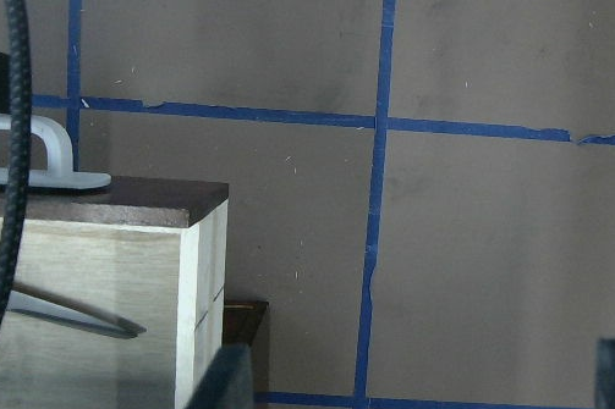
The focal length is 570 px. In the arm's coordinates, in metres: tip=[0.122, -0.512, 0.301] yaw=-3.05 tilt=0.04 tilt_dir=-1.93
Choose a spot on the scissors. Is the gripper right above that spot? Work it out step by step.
Scissors: pixel (25, 304)
Where the gripper would land: (386, 196)
Offset right in the picture ≈ -0.213 m
Offset up in the picture ≈ -0.038 m
Picture right, in the arm's axes = (cos(yaw), sin(yaw)) = (cos(-3.05), sin(-3.05)) = (-0.996, -0.091)
Picture up, in the arm's axes = (-sin(yaw), cos(yaw)) = (0.091, -0.996)
Move = offset right * picture right + offset up * picture up = -0.213 * (-0.996, -0.091) + (-0.038) * (0.091, -0.996) = (0.209, 0.057) m
Goal = tip + move = (0.122, -0.512) + (0.209, 0.057) = (0.331, -0.455) m
Distance to move = sqrt(0.209^2 + 0.057^2) = 0.217 m
Lined up (within 0.02 m)? 0.217 >= 0.02, so no
